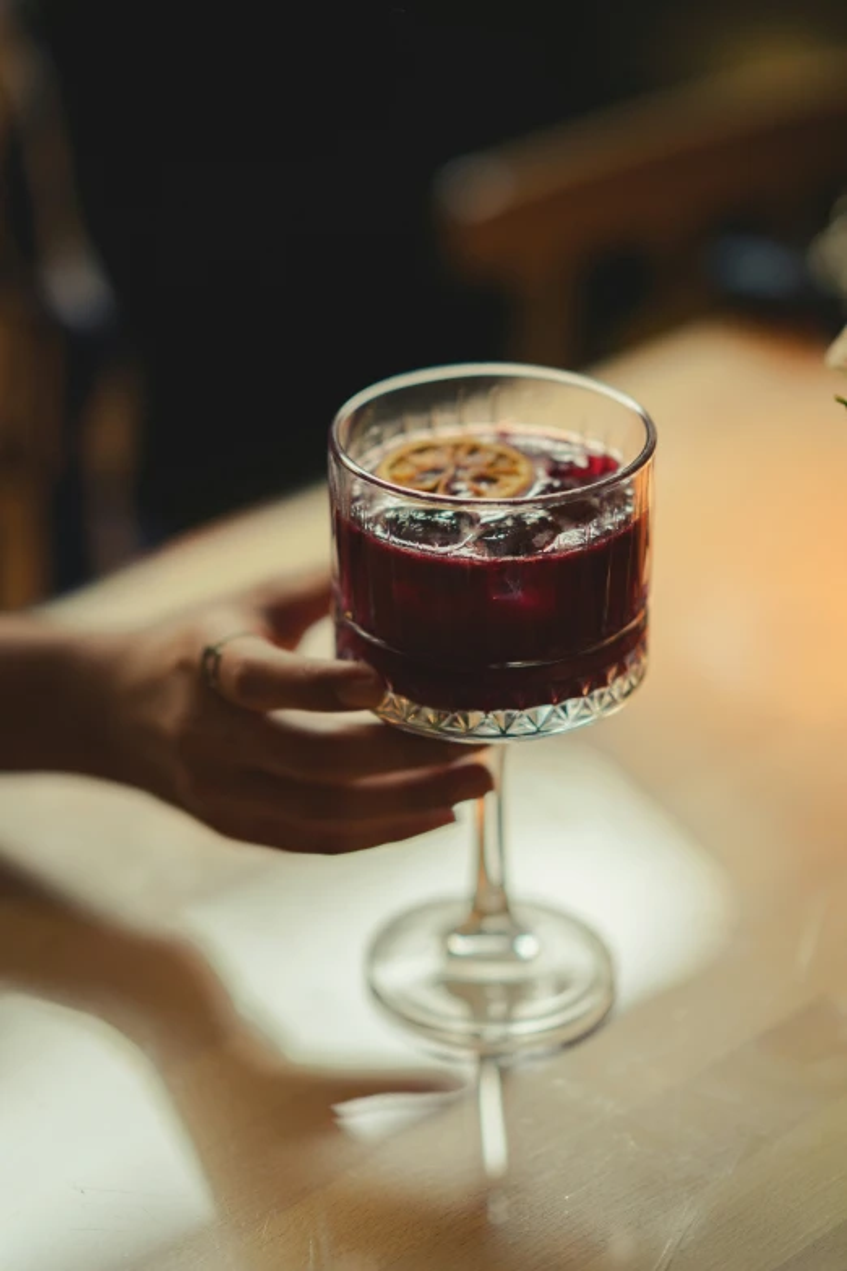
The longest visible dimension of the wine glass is 18.7cm.
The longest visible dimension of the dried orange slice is 4.2cm.
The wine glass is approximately 8.2cm in width.
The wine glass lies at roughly 63.3cm from the camera.
